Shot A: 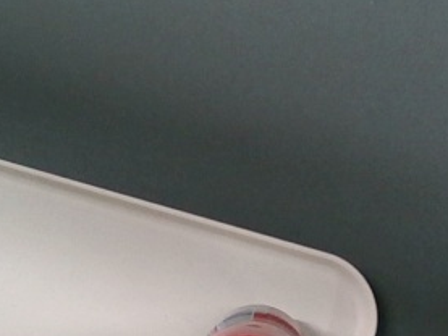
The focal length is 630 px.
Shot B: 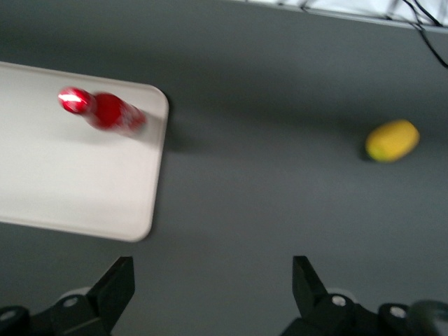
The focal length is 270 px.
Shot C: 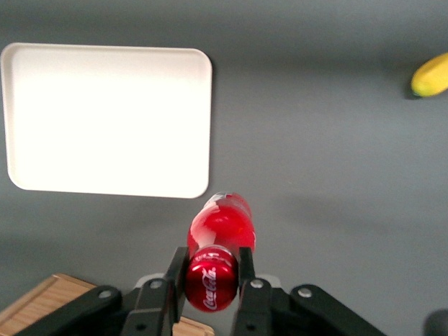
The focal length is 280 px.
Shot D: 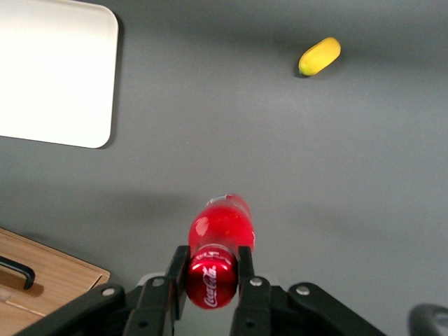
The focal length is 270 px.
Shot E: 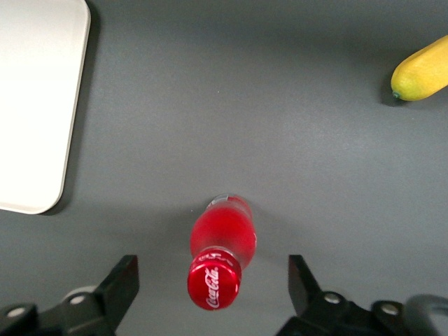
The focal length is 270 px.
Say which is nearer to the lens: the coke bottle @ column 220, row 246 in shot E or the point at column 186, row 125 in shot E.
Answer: The coke bottle @ column 220, row 246 in shot E
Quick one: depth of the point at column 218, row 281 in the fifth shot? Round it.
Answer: About 14 cm
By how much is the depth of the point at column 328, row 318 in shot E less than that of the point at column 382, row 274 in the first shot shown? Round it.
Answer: 24 cm
